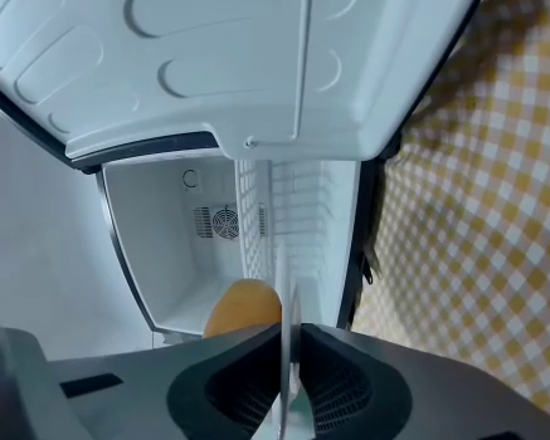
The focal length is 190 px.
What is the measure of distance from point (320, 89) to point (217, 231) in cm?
44.7

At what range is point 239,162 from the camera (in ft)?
0.98

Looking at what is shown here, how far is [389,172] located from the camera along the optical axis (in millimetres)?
243

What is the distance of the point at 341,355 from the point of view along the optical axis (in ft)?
0.20

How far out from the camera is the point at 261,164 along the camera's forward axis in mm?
455

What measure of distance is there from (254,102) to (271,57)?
0.04 metres

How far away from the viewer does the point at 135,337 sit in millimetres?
1588

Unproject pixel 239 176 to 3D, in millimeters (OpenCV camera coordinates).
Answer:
(-56, -69, 298)

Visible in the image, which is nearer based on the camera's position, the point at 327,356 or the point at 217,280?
the point at 327,356

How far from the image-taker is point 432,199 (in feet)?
0.51

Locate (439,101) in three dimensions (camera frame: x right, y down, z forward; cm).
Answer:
(15.4, -11.8, 12.8)

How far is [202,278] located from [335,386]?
0.57 meters

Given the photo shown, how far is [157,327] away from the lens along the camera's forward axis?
0.39 metres

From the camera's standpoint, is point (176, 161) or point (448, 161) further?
point (176, 161)

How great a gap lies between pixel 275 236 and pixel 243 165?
249mm

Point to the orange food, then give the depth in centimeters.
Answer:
[242, 308], 12.0 centimeters

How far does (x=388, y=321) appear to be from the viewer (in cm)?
22.2

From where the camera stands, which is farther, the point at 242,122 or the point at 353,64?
the point at 242,122
